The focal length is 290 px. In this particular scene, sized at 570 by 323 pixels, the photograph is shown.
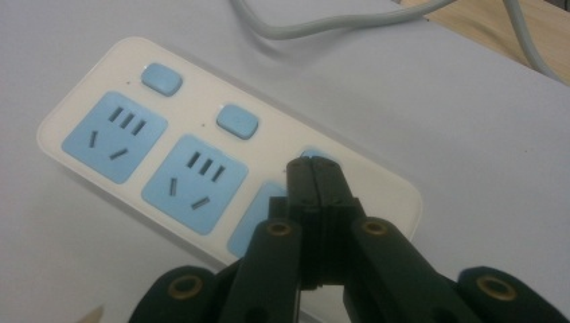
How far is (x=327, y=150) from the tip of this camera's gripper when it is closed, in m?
0.026

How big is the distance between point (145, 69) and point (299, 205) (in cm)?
10.6

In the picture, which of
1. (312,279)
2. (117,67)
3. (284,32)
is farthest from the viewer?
(284,32)

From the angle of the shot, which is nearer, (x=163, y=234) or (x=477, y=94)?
(x=163, y=234)

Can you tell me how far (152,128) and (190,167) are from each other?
0.025 meters

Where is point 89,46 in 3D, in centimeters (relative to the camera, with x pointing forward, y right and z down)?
(17.2, -11.6, -6.8)

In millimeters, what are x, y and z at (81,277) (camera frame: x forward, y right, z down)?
(136, -96, 55)

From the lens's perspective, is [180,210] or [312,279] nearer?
[312,279]

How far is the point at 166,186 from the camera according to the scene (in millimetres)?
122

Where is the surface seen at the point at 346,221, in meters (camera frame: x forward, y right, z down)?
(0.079, 0.017, 0.016)

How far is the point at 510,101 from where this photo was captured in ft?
0.606

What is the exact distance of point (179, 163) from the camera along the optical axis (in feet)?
0.411

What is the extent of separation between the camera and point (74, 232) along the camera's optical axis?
14.2 cm

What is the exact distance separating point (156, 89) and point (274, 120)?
5.6 centimetres

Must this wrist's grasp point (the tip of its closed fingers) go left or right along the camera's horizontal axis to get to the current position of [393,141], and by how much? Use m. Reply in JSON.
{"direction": "right", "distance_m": 0.054}

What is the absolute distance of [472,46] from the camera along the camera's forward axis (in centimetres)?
19.6

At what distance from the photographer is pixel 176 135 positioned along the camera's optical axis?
129 mm

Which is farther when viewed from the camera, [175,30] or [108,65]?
[175,30]

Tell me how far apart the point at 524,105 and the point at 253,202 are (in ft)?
0.607

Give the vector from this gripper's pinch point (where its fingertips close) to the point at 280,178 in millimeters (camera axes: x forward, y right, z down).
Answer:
(14, -11, 1)

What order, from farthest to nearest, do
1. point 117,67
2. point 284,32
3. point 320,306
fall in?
point 284,32 > point 117,67 > point 320,306

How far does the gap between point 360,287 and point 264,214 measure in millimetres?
61

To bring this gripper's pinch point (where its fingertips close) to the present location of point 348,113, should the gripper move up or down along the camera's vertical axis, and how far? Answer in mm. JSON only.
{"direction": "up", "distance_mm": 35}

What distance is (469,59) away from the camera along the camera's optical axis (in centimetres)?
19.2

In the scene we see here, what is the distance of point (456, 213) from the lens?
160 mm

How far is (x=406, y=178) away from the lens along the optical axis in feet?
0.538

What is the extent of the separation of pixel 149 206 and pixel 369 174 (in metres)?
0.095
